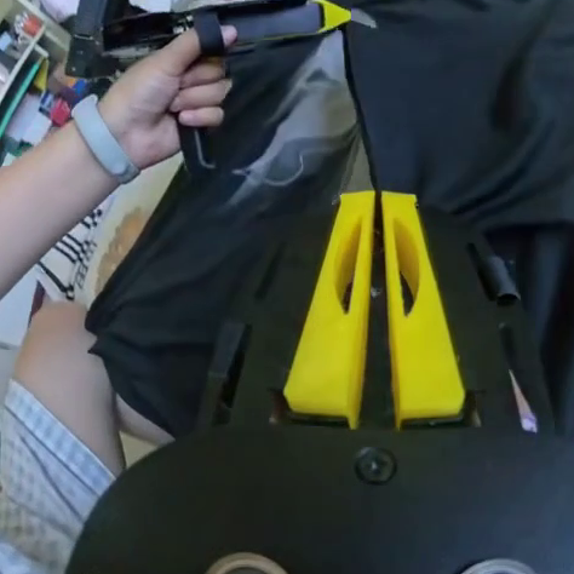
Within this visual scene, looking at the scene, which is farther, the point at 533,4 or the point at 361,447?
the point at 533,4

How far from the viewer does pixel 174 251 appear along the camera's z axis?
34.2 cm

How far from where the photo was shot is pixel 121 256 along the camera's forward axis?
0.450m

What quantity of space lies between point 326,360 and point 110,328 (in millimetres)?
398

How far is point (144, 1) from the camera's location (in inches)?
34.62

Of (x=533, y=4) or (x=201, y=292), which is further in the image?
(x=201, y=292)

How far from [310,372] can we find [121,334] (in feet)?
1.197

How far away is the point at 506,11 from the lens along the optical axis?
0.518 ft

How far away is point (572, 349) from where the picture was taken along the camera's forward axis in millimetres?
119

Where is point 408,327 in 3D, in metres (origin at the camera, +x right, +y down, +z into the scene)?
(0.026, 0.010, 0.072)

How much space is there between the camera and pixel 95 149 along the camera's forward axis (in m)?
0.212

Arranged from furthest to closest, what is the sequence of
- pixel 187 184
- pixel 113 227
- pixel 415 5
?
pixel 113 227
pixel 187 184
pixel 415 5

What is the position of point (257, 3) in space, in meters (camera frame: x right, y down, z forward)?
(-0.032, -0.184, 0.177)

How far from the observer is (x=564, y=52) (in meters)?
0.128

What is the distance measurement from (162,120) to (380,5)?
0.771ft

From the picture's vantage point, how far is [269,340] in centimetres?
7.8

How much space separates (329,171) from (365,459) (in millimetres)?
221

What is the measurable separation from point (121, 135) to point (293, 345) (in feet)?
0.714

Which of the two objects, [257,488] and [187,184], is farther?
[187,184]

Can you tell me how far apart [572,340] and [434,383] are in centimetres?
11.5

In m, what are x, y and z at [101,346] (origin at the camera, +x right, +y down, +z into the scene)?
(-0.226, 0.080, 0.395)

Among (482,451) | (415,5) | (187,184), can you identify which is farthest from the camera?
(187,184)

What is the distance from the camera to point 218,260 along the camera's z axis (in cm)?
29.9
